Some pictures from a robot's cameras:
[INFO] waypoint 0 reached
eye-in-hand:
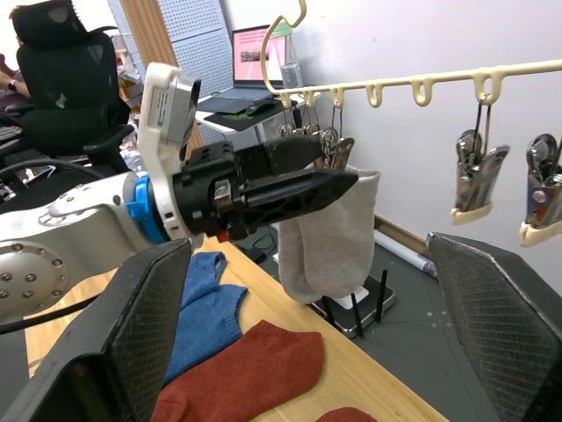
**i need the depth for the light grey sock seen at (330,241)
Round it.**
32 cm

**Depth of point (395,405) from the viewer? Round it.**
30 cm

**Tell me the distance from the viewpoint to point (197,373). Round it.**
35 cm

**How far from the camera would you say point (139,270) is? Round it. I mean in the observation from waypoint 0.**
8 cm

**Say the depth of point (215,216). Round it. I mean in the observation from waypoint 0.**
21 cm

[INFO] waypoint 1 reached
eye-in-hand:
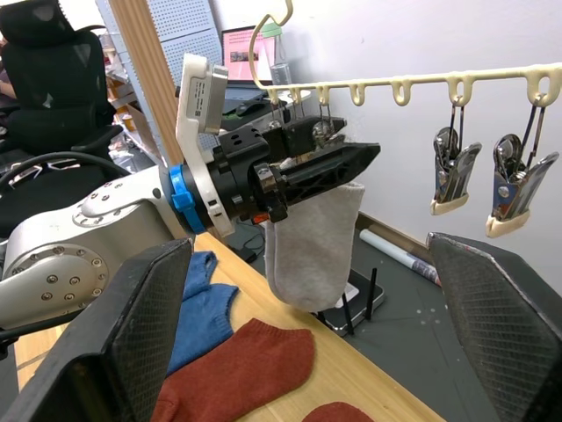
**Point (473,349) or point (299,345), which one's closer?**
point (473,349)

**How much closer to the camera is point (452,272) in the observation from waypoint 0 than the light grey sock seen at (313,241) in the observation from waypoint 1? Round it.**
24 cm

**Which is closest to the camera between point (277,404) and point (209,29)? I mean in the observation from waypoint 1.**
point (277,404)

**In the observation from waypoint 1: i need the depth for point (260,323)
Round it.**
38 cm

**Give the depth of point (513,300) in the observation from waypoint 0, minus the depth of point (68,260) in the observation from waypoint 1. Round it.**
-14 cm

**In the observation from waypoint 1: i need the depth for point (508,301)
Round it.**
7 cm

